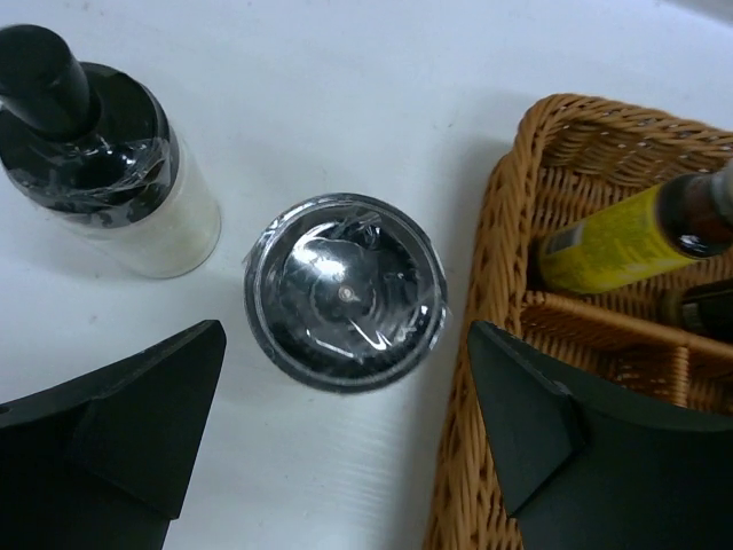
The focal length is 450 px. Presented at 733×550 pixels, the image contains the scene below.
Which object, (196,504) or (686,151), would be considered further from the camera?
(686,151)

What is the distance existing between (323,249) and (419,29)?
25.3 cm

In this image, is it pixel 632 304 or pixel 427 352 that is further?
pixel 632 304

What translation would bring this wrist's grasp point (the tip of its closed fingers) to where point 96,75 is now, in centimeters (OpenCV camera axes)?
(-8.6, -8.8, 0.4)

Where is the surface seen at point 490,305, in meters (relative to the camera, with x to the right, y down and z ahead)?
(0.065, 0.012, 0.220)

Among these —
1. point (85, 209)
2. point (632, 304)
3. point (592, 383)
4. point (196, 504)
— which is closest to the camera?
point (592, 383)

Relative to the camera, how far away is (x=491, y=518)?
238mm

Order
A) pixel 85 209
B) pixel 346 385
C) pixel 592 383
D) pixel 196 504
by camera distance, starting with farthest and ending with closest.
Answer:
1. pixel 196 504
2. pixel 85 209
3. pixel 346 385
4. pixel 592 383

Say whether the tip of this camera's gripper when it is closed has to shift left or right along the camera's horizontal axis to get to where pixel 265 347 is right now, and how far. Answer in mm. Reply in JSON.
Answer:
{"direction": "left", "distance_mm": 23}

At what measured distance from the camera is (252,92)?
289 mm

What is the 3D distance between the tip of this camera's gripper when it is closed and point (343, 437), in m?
0.126

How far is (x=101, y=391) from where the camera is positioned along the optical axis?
8.7cm

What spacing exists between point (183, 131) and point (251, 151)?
0.044 meters

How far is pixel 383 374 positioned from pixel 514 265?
0.121 metres

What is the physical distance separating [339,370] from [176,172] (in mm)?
108

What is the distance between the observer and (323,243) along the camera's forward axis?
13.8 cm

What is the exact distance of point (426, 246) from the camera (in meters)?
0.143

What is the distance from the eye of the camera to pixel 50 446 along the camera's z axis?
0.068 m

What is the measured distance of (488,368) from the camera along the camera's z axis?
12.7 centimetres

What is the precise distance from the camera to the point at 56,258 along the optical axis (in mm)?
252

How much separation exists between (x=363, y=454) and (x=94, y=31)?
0.312m

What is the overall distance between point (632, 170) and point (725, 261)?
0.095 meters

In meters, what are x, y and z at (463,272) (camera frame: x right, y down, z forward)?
(0.067, -0.006, 0.283)

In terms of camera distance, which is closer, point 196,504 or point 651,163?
point 196,504

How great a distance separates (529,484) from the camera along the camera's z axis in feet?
0.319

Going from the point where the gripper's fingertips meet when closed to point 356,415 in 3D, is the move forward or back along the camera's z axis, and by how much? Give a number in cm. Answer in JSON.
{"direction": "forward", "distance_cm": 10.7}

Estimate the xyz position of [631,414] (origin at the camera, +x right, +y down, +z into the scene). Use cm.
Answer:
(4.3, 2.1, 7.0)
